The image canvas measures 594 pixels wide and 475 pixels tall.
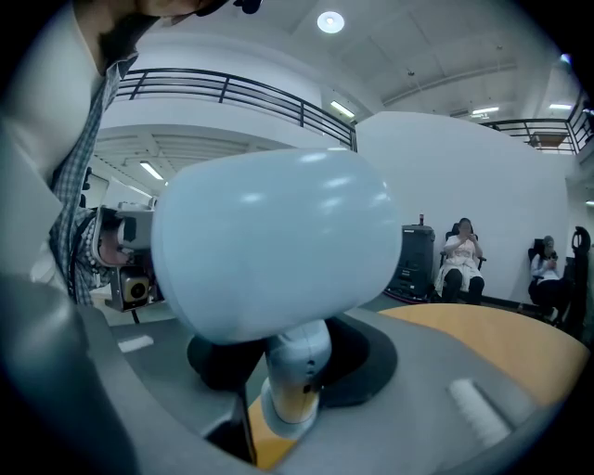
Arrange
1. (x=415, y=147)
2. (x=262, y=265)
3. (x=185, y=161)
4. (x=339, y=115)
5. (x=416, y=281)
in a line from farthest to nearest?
(x=339, y=115)
(x=185, y=161)
(x=415, y=147)
(x=416, y=281)
(x=262, y=265)

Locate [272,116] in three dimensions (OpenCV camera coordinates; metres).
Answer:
(-0.383, -1.955, 1.921)

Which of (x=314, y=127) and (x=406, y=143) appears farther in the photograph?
(x=314, y=127)

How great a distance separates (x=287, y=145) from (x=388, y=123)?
2.130 m

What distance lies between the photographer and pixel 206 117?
1311mm

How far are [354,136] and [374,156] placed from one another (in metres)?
0.892

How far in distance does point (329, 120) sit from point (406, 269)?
329.4 cm

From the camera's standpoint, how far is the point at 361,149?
2.642 meters

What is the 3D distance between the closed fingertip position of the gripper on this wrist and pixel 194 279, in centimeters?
7.8

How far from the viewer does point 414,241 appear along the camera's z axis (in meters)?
1.419

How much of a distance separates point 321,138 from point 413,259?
2.378m

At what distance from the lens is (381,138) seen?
2.218 meters

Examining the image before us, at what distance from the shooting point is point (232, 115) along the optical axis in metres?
1.465

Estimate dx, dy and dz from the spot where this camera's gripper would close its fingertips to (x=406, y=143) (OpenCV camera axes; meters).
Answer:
(1.977, -1.650, 1.723)

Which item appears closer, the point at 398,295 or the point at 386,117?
the point at 398,295

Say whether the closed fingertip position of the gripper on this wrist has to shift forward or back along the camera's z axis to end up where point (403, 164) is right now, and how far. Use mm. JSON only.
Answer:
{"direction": "forward", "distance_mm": 1840}

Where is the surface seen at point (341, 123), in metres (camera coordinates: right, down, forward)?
(1.052, -2.534, 2.664)

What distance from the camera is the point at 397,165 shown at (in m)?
2.038

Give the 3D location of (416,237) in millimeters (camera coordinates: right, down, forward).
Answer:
(1472, 53, 1399)

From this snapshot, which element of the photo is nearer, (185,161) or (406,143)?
(406,143)

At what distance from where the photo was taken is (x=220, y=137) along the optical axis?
166.3cm

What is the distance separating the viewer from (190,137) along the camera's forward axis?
172.7 centimetres

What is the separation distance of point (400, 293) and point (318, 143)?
263.7 centimetres

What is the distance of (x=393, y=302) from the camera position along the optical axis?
4.755 feet

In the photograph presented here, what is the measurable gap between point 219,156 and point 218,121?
129.0 centimetres

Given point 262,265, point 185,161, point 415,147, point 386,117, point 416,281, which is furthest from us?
point 185,161

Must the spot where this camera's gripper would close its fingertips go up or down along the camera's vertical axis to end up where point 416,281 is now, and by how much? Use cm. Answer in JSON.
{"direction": "down", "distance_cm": 53.4}
